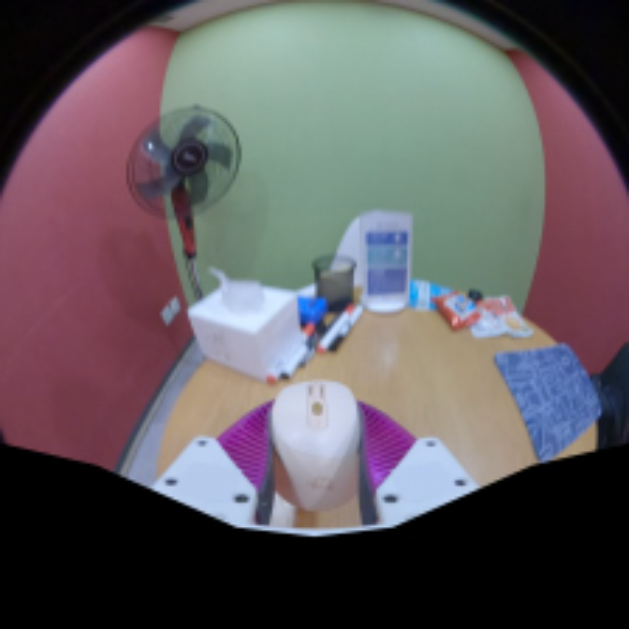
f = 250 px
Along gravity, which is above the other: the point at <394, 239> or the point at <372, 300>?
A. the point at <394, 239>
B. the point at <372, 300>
A.
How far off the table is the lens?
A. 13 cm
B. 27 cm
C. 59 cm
B.
